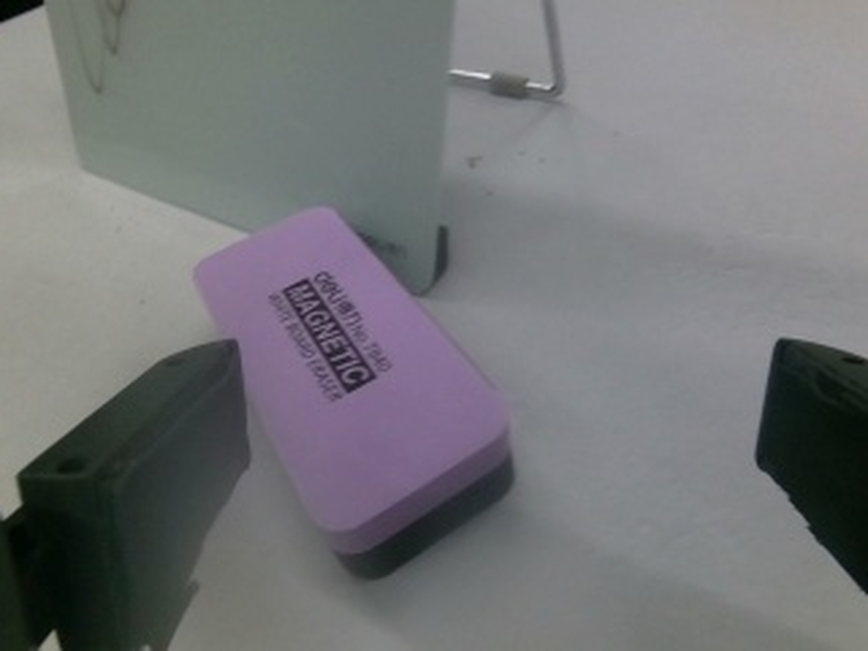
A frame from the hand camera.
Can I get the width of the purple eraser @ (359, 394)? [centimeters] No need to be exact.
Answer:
5 cm.
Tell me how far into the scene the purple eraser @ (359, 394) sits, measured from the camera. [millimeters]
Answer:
142 mm.
